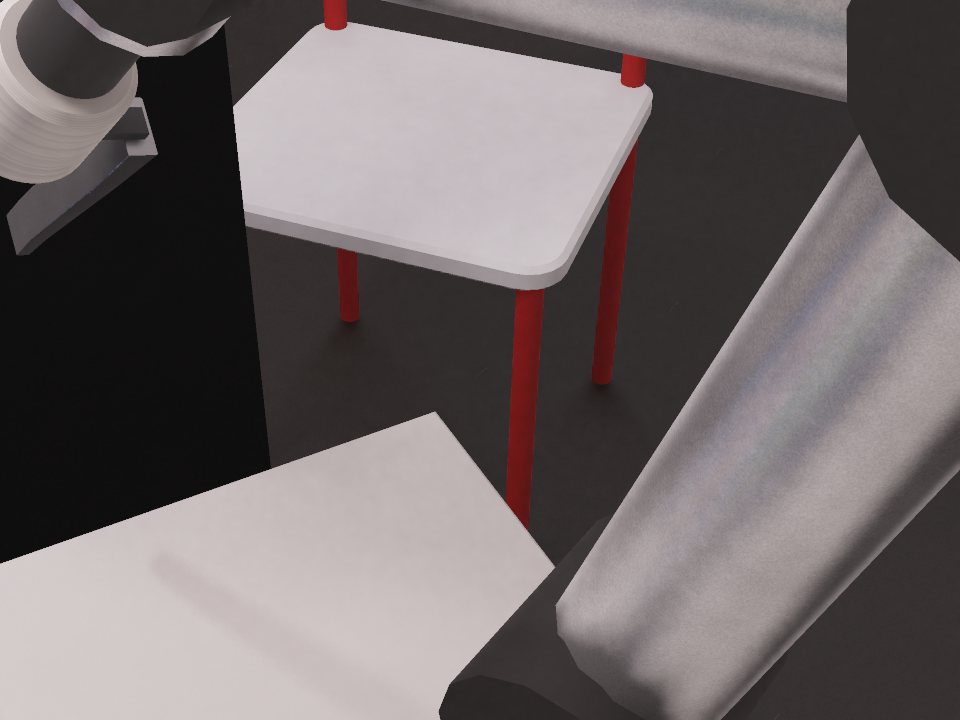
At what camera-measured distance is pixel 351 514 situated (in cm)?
75.6

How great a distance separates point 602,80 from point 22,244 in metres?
1.039

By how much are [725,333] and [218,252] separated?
41.13 inches

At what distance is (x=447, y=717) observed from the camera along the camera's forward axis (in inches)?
19.83

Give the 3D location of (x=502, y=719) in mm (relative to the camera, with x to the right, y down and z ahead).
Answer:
(8, 126, 481)

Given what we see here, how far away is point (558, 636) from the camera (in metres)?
0.479

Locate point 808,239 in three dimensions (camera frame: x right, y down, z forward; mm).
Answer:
(80, -30, 337)

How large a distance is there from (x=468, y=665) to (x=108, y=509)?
2.624 feet

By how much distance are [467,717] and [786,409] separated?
203 millimetres

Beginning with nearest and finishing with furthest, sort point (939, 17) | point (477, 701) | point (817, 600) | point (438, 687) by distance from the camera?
point (939, 17) < point (817, 600) < point (477, 701) < point (438, 687)

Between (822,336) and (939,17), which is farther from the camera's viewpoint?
(822,336)

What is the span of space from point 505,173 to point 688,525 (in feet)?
3.583

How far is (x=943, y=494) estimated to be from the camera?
175.5 cm

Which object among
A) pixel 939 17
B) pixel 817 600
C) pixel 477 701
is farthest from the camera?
pixel 477 701

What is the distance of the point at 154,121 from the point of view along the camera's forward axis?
102.1 cm

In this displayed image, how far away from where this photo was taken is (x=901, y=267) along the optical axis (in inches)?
12.08

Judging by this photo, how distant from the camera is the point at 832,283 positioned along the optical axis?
1.067ft

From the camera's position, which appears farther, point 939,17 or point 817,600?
point 817,600

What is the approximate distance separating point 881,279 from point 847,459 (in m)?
0.056

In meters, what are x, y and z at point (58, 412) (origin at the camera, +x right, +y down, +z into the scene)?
(-0.347, 0.043, 1.135)

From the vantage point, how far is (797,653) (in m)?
1.557

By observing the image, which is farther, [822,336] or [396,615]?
[396,615]

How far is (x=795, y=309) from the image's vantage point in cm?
33.9
